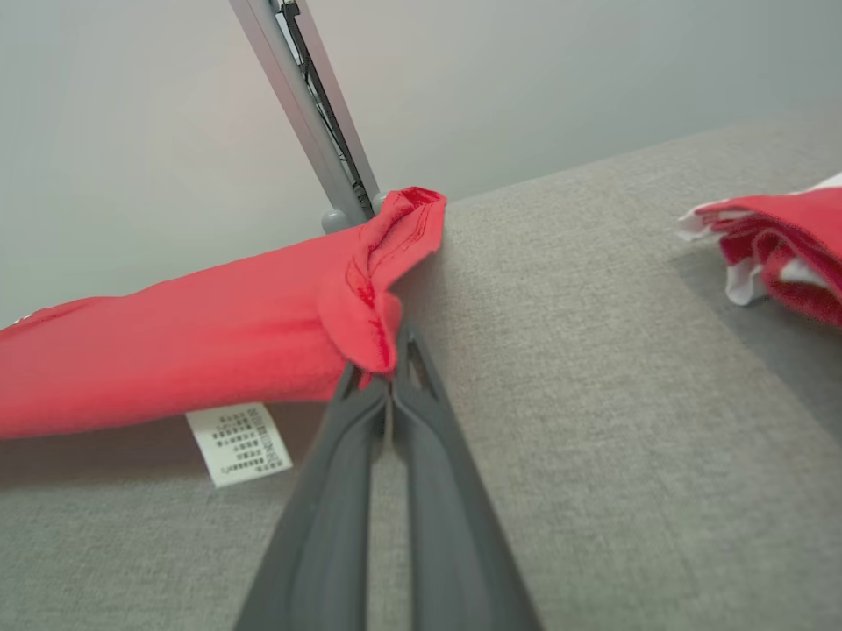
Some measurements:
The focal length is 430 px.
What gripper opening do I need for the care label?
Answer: 2.5 cm
